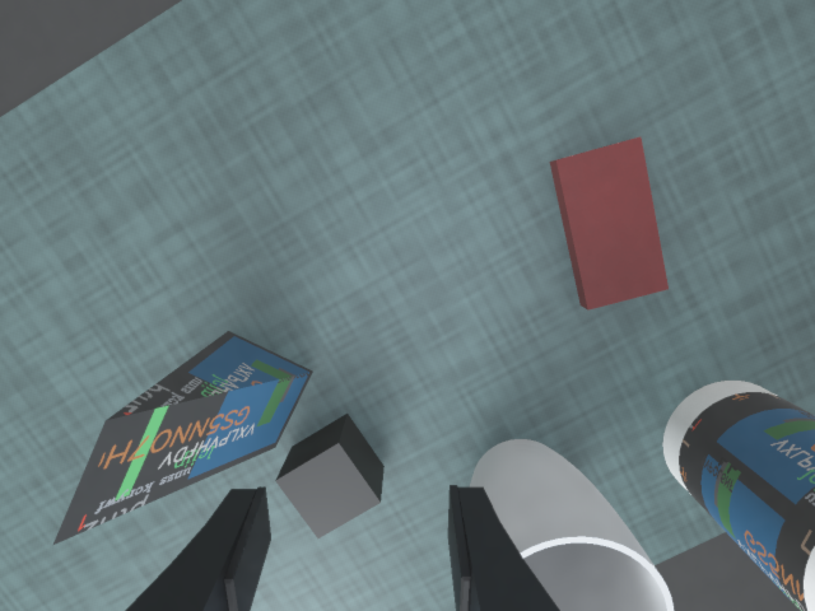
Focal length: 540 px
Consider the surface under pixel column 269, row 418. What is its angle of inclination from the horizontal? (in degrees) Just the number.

67

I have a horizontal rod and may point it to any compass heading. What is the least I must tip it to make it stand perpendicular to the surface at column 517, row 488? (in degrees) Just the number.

3

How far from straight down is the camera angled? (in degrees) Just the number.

11

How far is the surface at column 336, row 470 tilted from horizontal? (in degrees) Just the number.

0

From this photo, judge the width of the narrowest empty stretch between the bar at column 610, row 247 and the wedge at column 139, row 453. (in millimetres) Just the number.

121

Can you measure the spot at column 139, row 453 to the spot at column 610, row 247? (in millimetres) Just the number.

186

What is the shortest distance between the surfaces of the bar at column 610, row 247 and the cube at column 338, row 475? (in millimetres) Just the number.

113

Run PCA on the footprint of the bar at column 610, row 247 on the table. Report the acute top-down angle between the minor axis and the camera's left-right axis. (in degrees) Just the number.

16

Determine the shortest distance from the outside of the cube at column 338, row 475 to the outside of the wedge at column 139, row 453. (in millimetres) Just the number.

6

